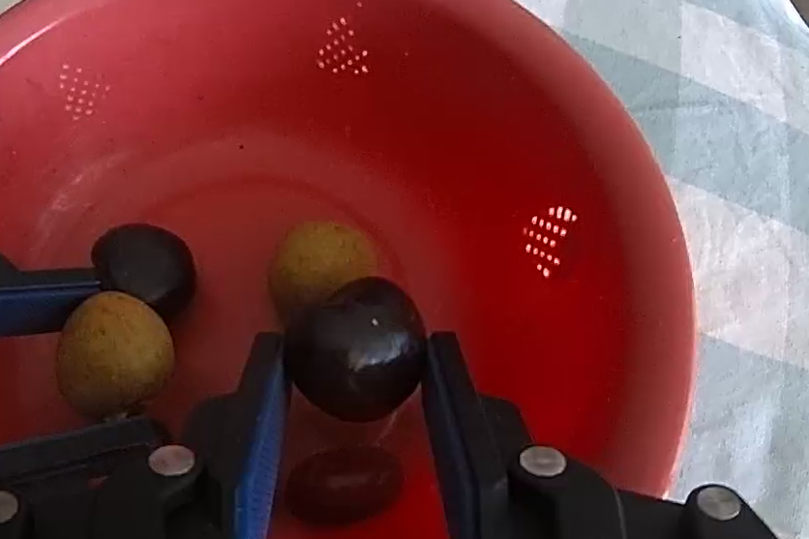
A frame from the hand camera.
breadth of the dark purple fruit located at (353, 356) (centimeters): 3
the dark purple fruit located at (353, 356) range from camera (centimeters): 11
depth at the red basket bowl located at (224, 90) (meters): 0.18
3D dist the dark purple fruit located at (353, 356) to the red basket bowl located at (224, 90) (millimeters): 101
